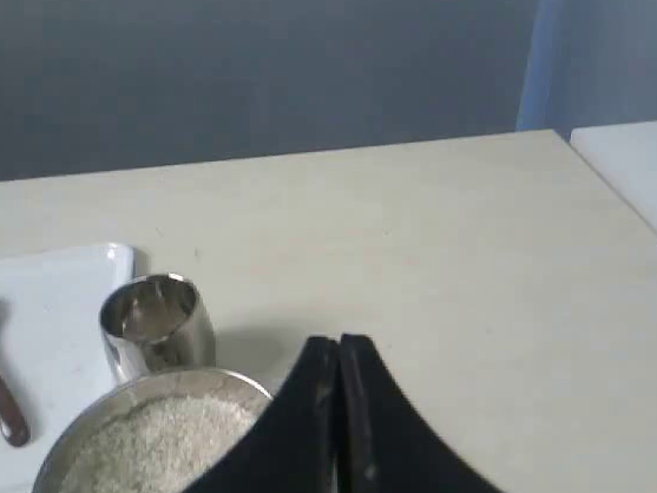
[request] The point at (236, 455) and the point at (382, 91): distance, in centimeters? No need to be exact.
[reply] 83 centimeters
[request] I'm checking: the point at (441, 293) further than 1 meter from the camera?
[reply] No
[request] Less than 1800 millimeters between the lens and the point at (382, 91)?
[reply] Yes
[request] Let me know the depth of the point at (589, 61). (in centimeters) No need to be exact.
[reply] 85 centimeters
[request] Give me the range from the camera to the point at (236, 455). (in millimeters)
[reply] 76 millimeters
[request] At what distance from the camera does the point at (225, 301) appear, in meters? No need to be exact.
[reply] 0.50 meters
